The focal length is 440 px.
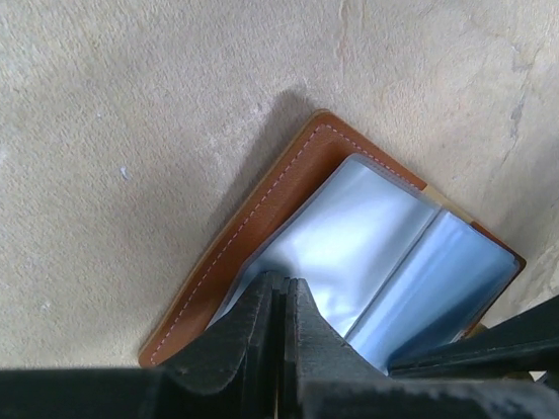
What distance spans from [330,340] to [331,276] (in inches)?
2.92

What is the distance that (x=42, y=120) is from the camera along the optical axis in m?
0.106

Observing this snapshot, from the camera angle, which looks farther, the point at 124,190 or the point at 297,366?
the point at 124,190

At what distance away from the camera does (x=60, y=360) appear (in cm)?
13.7

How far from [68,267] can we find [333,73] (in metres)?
0.095

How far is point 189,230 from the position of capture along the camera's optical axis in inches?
5.32

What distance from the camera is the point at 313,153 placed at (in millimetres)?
136

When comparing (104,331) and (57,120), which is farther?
(104,331)

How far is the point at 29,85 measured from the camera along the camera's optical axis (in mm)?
102

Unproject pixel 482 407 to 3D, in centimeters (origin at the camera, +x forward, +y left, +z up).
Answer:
(3.1, -1.5, -1.5)

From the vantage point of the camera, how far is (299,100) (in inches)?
5.14

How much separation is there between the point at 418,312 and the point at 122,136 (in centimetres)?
14.3

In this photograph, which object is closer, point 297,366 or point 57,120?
point 297,366

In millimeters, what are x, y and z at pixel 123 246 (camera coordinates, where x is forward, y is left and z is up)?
(128, 45, -11)

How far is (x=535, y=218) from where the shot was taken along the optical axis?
8.32 inches

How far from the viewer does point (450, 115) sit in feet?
0.517

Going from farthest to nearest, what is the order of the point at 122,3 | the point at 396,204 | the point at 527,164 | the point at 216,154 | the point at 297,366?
the point at 527,164
the point at 396,204
the point at 216,154
the point at 122,3
the point at 297,366

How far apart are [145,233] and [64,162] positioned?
3.0cm

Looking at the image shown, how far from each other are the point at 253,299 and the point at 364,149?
63 mm

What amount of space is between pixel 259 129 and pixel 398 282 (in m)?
0.090

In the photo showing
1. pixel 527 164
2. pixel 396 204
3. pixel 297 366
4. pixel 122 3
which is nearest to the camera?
pixel 297 366

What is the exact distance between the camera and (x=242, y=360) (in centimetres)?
7.7

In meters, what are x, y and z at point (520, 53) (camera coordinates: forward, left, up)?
(0.158, -0.091, 0.059)
